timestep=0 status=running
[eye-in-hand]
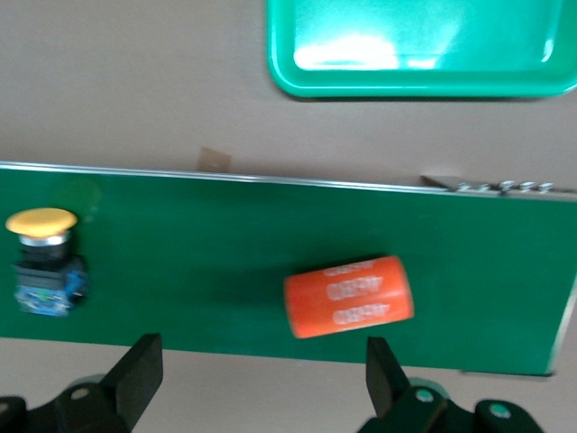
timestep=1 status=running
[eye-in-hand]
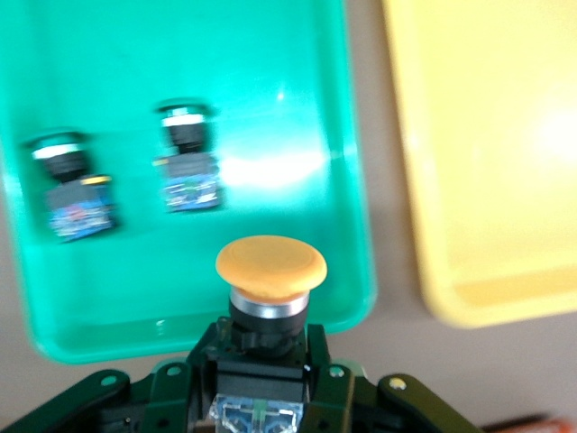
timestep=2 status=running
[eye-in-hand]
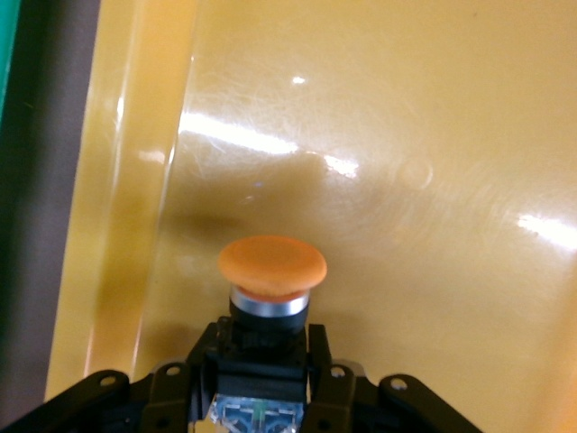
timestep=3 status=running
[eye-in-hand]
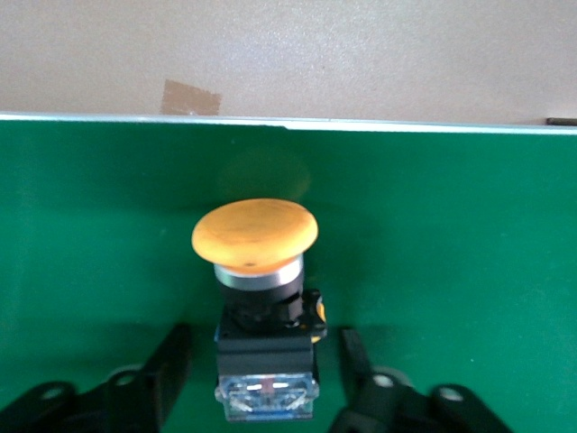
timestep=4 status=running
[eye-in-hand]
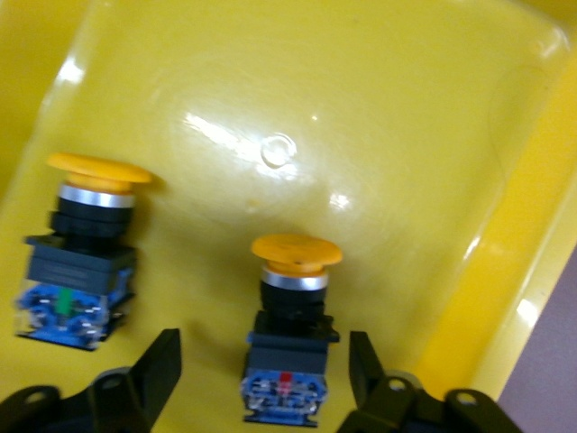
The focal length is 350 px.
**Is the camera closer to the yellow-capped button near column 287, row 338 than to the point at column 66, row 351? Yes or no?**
Yes

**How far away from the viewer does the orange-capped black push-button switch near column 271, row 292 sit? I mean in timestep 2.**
11.8 cm

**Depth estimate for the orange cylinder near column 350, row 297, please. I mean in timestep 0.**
23.8 cm

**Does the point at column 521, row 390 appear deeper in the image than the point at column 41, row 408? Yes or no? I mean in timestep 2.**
Yes

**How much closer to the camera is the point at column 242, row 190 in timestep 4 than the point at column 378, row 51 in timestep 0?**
12.2 cm

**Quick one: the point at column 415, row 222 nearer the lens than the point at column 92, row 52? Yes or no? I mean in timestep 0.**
Yes

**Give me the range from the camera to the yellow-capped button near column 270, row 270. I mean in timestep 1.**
12.4 cm

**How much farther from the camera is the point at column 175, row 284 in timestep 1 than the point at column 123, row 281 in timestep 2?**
13.5 cm

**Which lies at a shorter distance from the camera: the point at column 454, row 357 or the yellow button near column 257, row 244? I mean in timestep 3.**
The yellow button near column 257, row 244

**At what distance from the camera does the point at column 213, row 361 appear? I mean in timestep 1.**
12.8 cm

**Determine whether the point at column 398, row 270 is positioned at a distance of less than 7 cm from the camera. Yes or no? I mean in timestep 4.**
No

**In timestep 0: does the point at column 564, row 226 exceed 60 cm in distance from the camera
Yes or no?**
No

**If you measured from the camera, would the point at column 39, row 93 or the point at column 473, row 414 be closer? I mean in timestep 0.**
The point at column 473, row 414

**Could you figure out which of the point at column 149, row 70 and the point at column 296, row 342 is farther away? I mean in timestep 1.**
The point at column 149, row 70

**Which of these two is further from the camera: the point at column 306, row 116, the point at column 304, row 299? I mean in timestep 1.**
The point at column 306, row 116

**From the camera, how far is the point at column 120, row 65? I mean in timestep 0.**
29.9 cm

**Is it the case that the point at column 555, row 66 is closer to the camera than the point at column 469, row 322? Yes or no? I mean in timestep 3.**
No

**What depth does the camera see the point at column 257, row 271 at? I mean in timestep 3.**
11.4 cm

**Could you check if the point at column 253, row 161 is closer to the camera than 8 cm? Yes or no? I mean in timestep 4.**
No

